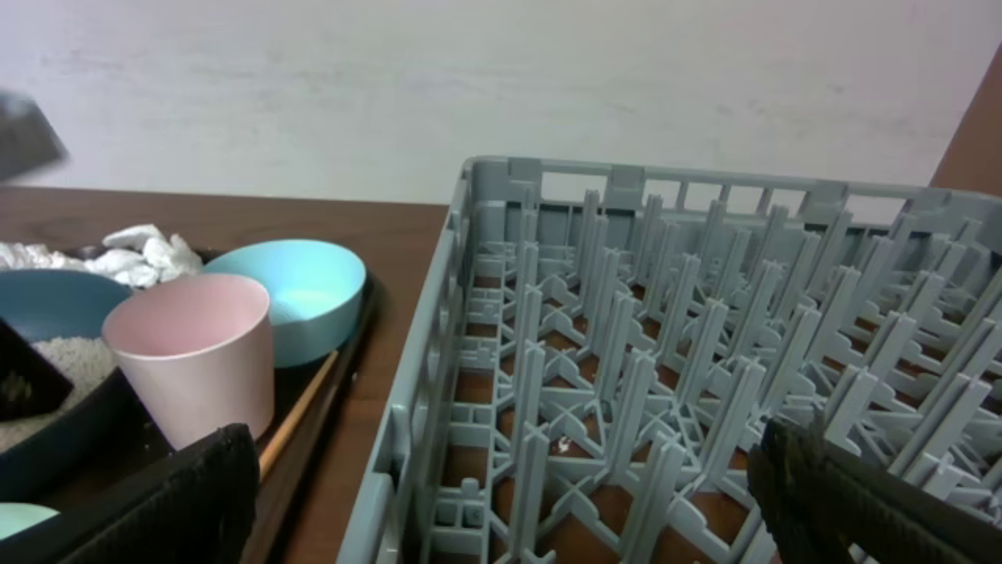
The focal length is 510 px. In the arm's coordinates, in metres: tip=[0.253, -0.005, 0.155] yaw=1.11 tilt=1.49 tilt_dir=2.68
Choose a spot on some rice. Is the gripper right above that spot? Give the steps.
Rice: at (79, 354)
Where the gripper would land: below the picture
Offset right in the picture ≈ -0.274 m
Offset up in the picture ≈ 0.198 m
Picture right, in the arm's axes = (cos(yaw), sin(yaw)) = (cos(1.11), sin(1.11)) = (0.445, 0.896)
Picture up, in the arm's axes = (-sin(yaw), cos(yaw)) = (-0.896, 0.445)
Move = offset right * picture right + offset up * picture up = -0.274 * (0.445, 0.896) + 0.198 * (-0.896, 0.445) = (-0.299, -0.157) m
New position = tip + move = (0.253, -0.005) + (-0.299, -0.157) = (-0.046, -0.162) m
Distance to move = sqrt((-0.299)^2 + (-0.157)^2) = 0.338 m
Lined up (within 0.02 m)? 0.338 >= 0.02, so no
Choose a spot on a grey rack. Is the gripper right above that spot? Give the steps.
Grey rack: at (583, 378)
Where the gripper would land: below the picture
Offset right in the picture ≈ 0.060 m
Offset up in the picture ≈ 0.195 m
Picture right, in the arm's axes = (cos(yaw), sin(yaw)) = (cos(1.11), sin(1.11)) = (0.445, 0.896)
Picture up, in the arm's axes = (-sin(yaw), cos(yaw)) = (-0.896, 0.445)
Move = offset right * picture right + offset up * picture up = 0.060 * (0.445, 0.896) + 0.195 * (-0.896, 0.445) = (-0.148, 0.141) m
New position = tip + move = (0.253, -0.005) + (-0.148, 0.141) = (0.105, 0.136) m
Distance to move = sqrt((-0.148)^2 + 0.141^2) = 0.204 m
Lined up (within 0.02 m)? 0.204 >= 0.02, so no
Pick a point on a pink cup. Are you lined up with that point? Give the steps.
Pink cup: at (185, 331)
Where the gripper would land: below the picture
Offset right in the picture ≈ -0.176 m
Offset up in the picture ≈ 0.170 m
Picture right, in the arm's axes = (cos(yaw), sin(yaw)) = (cos(1.11), sin(1.11)) = (0.445, 0.896)
Picture up, in the arm's axes = (-sin(yaw), cos(yaw)) = (-0.896, 0.445)
Move = offset right * picture right + offset up * picture up = -0.176 * (0.445, 0.896) + 0.170 * (-0.896, 0.445) = (-0.231, -0.082) m
New position = tip + move = (0.253, -0.005) + (-0.231, -0.082) = (0.022, -0.087) m
Distance to move = sqrt((-0.231)^2 + (-0.082)^2) = 0.245 m
Lined up (within 0.02 m)? 0.245 >= 0.02, so no
